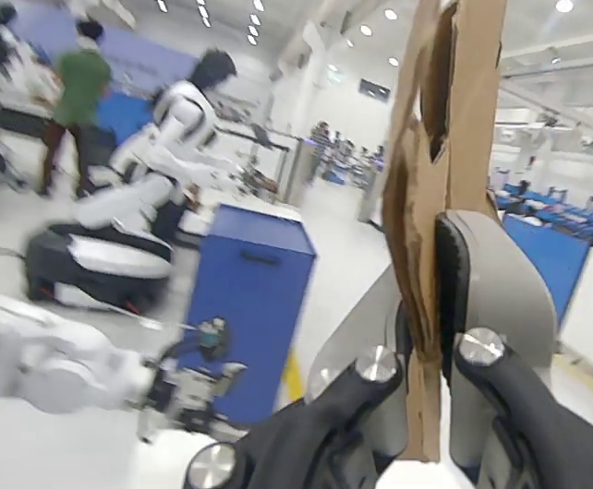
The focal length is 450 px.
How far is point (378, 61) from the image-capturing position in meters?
6.738

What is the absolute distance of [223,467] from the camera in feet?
0.249

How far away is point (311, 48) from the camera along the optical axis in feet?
22.548

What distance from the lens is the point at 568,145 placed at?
5.187m

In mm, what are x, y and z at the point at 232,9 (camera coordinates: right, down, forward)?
(-928, -3559, 7055)

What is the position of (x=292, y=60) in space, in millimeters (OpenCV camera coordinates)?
(-23, -2861, 7067)

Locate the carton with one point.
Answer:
(442, 81)

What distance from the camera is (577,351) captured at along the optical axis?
10.964ft

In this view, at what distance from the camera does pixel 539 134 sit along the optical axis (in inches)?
219.68

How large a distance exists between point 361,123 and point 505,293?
7040 mm

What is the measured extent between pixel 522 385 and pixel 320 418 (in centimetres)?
3.6

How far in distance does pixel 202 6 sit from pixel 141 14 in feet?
2.957

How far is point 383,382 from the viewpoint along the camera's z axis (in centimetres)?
8.2

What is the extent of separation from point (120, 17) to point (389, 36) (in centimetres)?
397.5

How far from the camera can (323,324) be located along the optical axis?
134.36 inches
